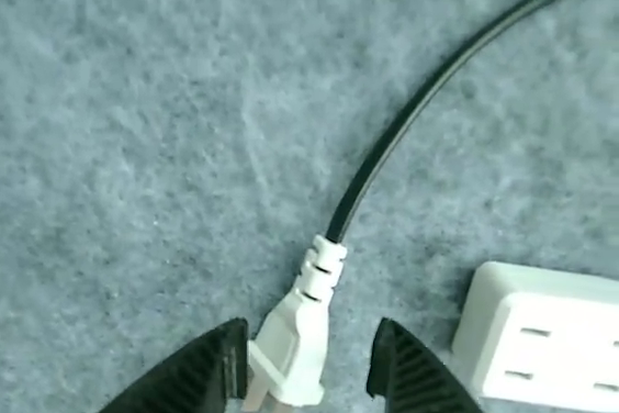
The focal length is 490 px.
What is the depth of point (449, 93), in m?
0.115
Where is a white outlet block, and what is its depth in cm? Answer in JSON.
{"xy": [549, 334], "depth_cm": 11.3}
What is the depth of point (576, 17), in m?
0.110
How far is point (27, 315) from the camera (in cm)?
13.4
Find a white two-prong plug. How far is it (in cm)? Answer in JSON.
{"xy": [295, 357], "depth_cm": 12.2}
